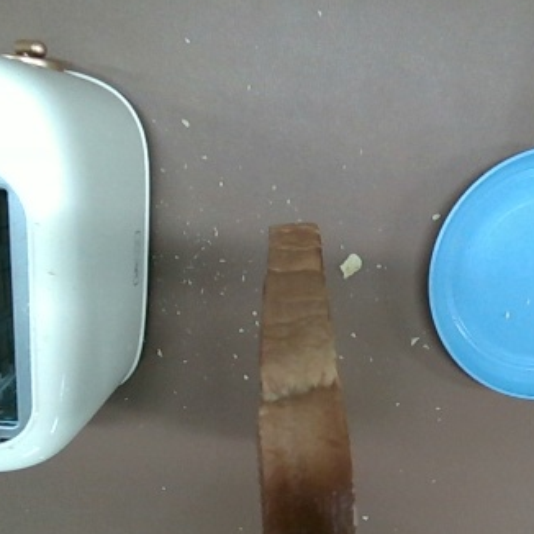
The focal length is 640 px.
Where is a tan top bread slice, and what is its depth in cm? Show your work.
Location: (305, 446)
Edges: (259, 418), (342, 414)
Span in pixels = √((342 - 259)² + (418 - 414)²) = 83 px
True span ≈ 1.8 cm
Depth = focal length · true span / span in pixels = 640 · 1.8 / 83 = 13.9 cm
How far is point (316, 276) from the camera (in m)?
0.181
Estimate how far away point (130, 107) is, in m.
0.439
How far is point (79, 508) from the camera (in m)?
0.540
